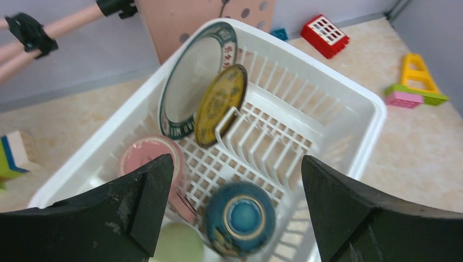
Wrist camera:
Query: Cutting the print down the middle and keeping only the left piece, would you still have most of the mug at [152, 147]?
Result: yes
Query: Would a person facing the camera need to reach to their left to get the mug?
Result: no
